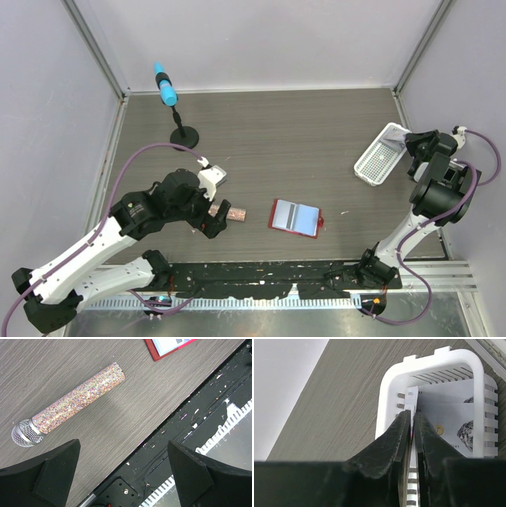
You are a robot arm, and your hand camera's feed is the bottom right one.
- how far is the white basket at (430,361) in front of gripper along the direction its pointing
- around 5.8 cm
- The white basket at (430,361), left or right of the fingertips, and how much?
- right: 1.4 cm
